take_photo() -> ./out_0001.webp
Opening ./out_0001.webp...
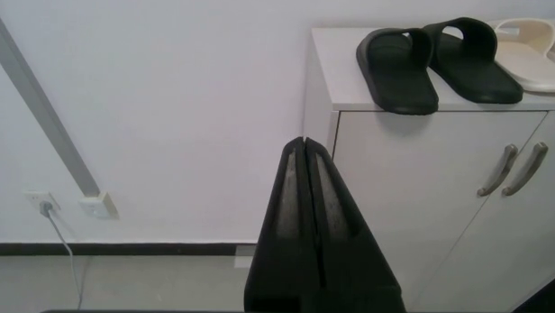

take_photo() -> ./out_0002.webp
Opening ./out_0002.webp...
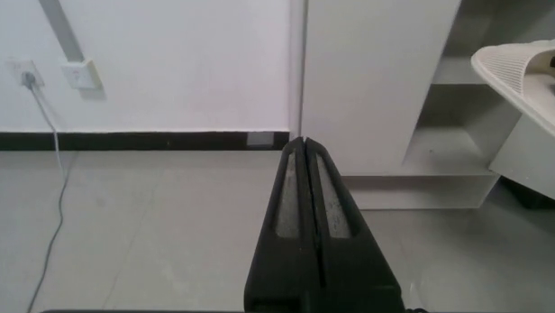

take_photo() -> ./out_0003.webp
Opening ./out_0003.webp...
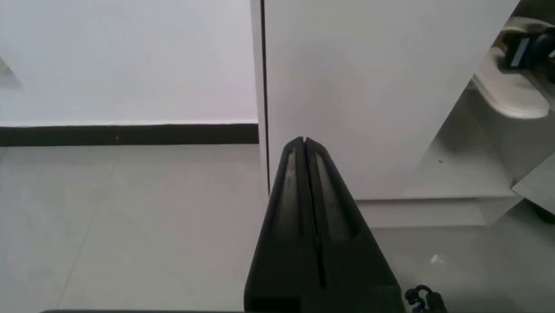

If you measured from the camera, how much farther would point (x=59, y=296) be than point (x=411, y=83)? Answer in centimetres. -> 17.8 cm
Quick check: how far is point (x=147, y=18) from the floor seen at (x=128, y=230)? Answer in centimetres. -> 35.6 cm
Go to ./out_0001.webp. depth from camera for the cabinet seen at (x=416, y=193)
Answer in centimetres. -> 34.4 cm
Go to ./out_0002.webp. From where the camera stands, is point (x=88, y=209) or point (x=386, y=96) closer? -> point (x=386, y=96)
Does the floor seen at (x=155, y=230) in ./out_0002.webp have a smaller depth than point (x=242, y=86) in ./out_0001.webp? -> no
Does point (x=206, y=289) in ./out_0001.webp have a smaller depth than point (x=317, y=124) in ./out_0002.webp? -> no
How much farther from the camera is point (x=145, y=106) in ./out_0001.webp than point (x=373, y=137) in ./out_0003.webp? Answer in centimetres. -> 18.9 cm
